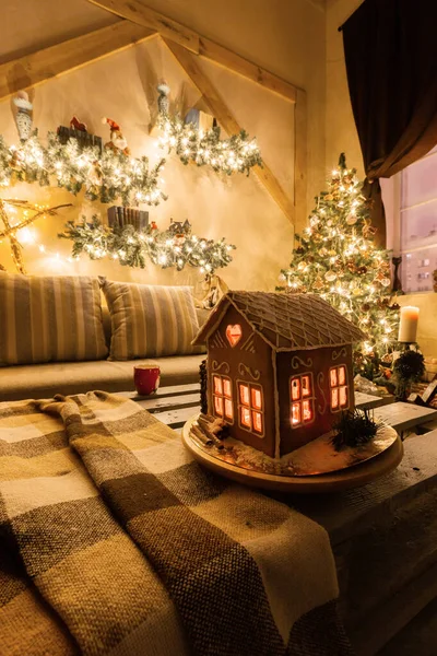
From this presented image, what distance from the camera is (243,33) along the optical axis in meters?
3.26

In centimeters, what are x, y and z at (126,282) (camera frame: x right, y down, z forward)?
(-61, -30, 244)

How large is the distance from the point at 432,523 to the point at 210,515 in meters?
0.69

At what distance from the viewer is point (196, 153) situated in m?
2.84

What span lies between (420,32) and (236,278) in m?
2.22

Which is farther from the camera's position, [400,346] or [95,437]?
[400,346]

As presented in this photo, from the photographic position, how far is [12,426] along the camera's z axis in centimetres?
88

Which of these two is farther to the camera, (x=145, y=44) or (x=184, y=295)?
(x=145, y=44)

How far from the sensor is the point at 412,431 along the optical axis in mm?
1716

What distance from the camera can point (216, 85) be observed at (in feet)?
10.2

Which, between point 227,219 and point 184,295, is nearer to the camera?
point 184,295

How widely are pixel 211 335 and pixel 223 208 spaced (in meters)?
2.59

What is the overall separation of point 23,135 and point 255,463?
2441 millimetres

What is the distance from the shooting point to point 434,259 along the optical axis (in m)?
2.94

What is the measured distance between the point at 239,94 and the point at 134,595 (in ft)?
12.2

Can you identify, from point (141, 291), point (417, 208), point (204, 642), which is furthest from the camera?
point (417, 208)

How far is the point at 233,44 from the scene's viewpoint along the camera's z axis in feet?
10.5

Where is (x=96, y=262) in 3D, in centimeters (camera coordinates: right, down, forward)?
(-85, -45, 257)

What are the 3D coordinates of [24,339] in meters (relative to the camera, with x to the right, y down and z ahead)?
(-0.92, 0.05, 1.75)

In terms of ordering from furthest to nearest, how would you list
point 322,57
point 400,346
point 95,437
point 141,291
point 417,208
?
point 322,57 > point 417,208 > point 400,346 > point 141,291 > point 95,437

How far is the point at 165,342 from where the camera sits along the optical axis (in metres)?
2.06

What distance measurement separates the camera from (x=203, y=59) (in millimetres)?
3016

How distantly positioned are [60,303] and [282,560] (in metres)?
1.73
